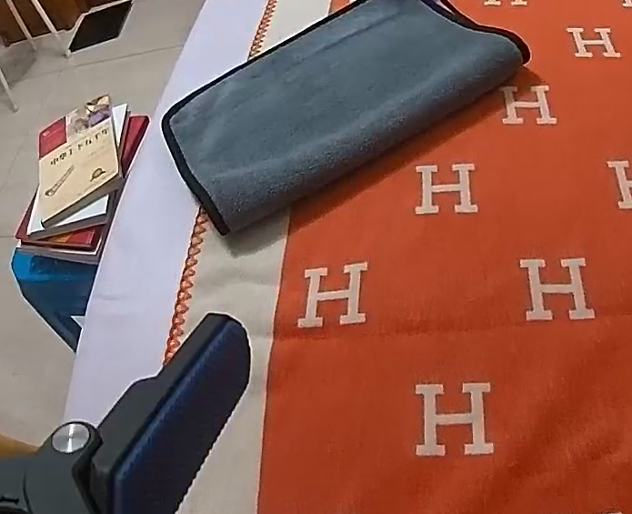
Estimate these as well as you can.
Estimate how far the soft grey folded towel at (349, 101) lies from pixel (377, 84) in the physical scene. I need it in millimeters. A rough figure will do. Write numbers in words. Thirty millimetres
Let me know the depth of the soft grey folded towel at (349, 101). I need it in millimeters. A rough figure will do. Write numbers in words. Four hundred sixty-five millimetres
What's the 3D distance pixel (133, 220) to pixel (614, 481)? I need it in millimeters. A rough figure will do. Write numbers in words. Four hundred twelve millimetres
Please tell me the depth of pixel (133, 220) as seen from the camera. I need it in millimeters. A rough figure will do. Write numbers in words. Four hundred seventy-four millimetres
